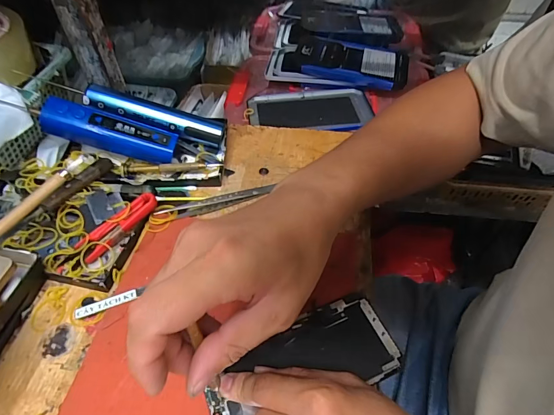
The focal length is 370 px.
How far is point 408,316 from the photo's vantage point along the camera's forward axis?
1.513ft

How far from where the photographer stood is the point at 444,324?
441 millimetres

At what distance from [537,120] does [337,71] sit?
310 millimetres

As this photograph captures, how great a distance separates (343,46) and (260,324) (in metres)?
0.51

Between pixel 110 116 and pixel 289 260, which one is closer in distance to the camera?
pixel 289 260

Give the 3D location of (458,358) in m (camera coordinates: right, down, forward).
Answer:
(0.189, 0.157, 0.376)

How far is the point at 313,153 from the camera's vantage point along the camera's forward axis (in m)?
0.43

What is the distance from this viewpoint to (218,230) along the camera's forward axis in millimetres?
191

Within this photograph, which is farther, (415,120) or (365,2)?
(365,2)

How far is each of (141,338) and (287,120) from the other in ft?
1.31

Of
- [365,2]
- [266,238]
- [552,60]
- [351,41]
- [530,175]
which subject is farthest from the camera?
[365,2]

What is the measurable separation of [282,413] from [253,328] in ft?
0.19

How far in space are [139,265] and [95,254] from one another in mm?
41

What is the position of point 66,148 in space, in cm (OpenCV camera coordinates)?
(-24.2, -6.8, 42.7)

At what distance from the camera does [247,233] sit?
194 millimetres

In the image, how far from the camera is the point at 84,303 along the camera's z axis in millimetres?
313

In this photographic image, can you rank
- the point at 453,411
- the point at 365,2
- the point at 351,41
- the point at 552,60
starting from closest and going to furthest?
the point at 552,60 → the point at 453,411 → the point at 351,41 → the point at 365,2

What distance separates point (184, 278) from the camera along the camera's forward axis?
0.567 ft

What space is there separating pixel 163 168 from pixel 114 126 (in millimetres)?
64

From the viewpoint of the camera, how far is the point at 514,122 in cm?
30.8

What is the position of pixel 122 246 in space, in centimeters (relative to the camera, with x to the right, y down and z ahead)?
(-14.6, 3.7, 35.0)

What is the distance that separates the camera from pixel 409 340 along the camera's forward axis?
441 millimetres
